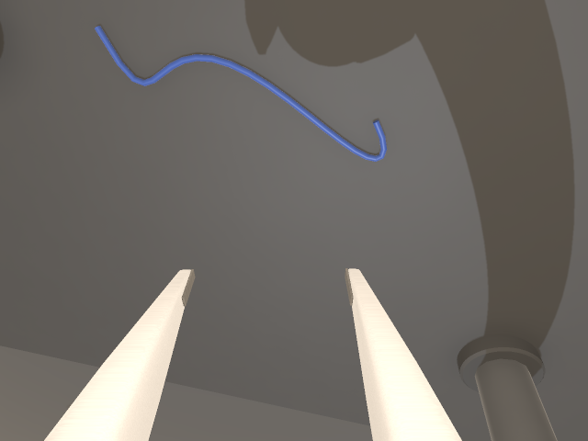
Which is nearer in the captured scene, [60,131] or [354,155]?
[354,155]

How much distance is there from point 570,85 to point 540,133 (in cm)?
3.8

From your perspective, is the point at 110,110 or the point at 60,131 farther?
the point at 60,131

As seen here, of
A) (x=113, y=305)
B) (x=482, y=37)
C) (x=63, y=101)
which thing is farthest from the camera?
(x=113, y=305)

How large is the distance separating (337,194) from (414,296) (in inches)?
6.04

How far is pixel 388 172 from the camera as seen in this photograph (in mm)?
336

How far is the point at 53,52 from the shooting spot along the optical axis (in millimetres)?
330

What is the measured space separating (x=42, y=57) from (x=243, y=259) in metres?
0.275

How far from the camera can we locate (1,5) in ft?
1.035

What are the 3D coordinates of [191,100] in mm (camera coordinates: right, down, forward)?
(-93, -109, 332)

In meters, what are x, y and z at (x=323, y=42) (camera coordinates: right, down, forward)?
(0.023, -0.140, 0.287)

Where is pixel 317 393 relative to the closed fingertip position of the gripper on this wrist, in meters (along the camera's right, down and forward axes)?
(0.045, 0.235, 0.383)

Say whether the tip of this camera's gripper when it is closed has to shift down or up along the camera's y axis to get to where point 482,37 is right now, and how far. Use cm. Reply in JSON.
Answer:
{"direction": "up", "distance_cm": 15.6}

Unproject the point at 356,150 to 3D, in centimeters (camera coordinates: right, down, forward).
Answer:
(5.5, -6.2, 32.4)

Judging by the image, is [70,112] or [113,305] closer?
[70,112]

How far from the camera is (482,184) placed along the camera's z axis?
1.070ft

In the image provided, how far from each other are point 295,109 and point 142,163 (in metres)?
0.171

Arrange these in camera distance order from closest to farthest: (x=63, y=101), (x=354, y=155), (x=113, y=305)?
(x=354, y=155) → (x=63, y=101) → (x=113, y=305)

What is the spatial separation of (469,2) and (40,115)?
1.302ft

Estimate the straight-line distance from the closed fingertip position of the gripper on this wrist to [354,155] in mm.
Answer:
202

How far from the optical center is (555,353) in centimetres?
41.9

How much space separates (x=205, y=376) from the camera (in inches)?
22.45

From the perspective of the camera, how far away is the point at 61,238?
459 mm

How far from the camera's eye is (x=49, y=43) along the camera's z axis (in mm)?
326

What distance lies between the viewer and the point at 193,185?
381 millimetres

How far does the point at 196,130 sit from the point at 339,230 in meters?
0.172

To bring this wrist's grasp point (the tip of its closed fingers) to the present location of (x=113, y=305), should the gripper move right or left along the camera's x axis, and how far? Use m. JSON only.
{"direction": "left", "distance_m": 0.243}
